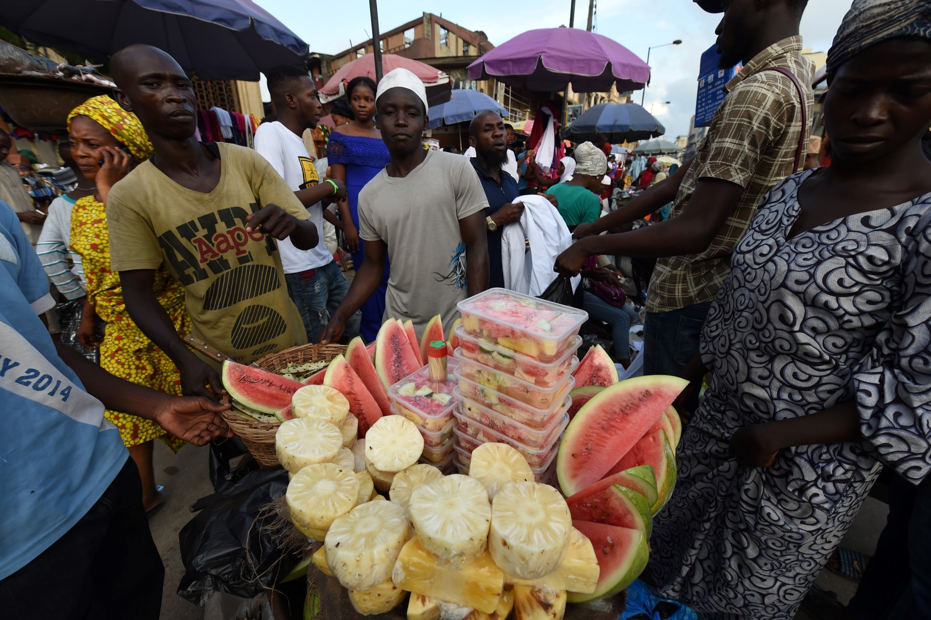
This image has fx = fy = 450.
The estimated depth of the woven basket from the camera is 86.7 centimetres.
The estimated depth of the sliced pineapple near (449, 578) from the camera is 54.6 centimetres.
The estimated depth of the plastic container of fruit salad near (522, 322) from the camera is 68.3 centimetres.
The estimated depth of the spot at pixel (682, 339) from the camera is 121.7 centimetres.
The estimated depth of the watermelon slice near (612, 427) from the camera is 74.9 centimetres.
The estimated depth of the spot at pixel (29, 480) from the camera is 66.1 centimetres.
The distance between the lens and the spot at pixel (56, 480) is 69.3 centimetres.
